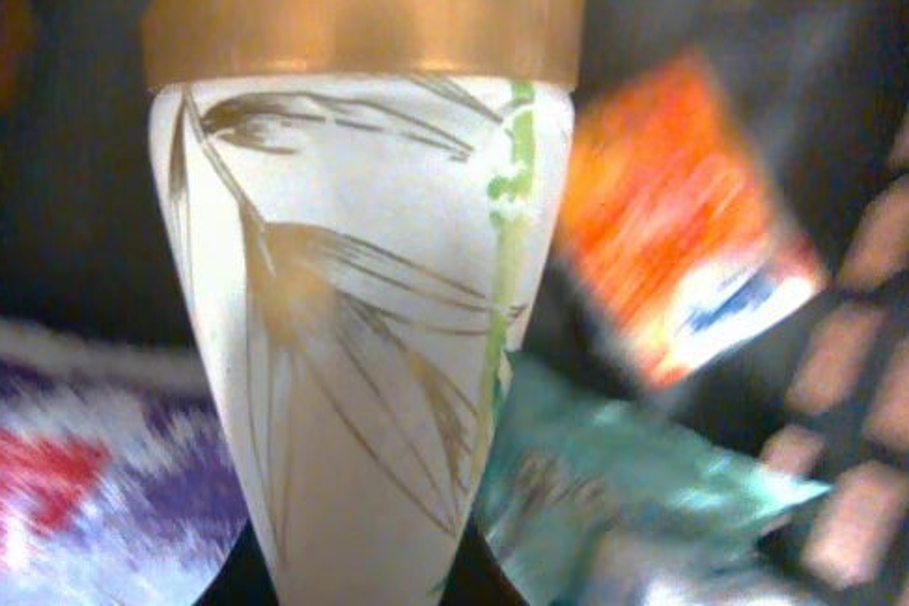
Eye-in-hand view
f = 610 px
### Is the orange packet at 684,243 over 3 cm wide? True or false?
True.

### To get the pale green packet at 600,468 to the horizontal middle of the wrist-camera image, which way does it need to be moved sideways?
Left.

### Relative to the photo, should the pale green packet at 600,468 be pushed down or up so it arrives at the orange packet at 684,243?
Up.

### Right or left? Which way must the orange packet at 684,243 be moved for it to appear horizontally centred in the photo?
Left.

